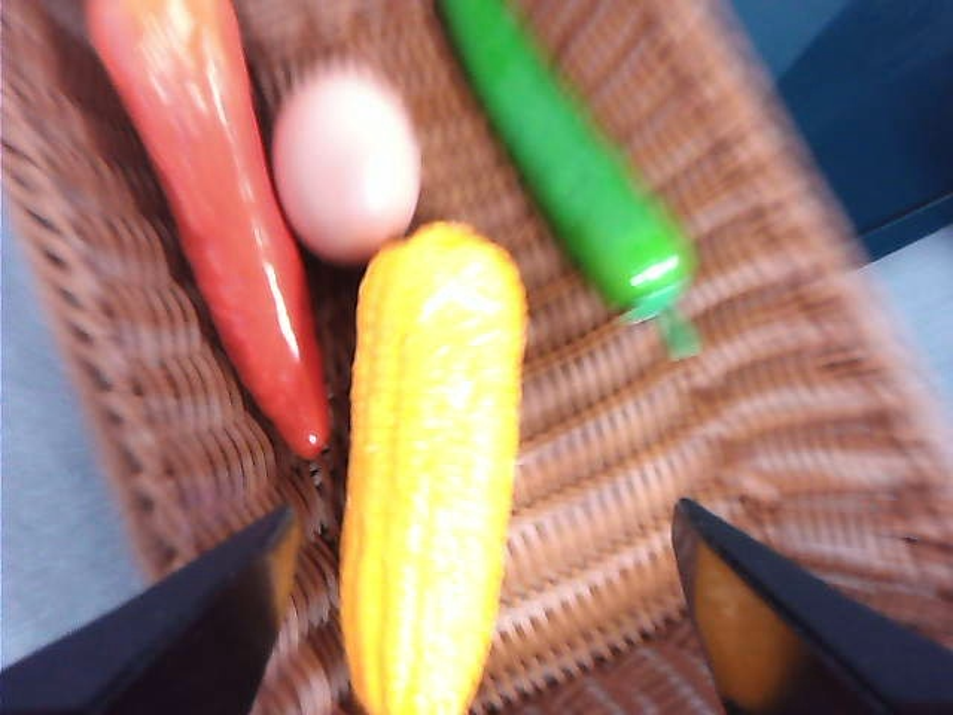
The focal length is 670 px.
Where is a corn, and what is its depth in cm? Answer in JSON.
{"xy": [441, 304], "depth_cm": 17.4}
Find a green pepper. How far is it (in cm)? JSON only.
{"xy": [614, 227], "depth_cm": 20.2}
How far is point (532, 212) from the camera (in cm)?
23.3
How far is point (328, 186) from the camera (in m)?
0.195
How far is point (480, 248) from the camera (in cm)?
18.1
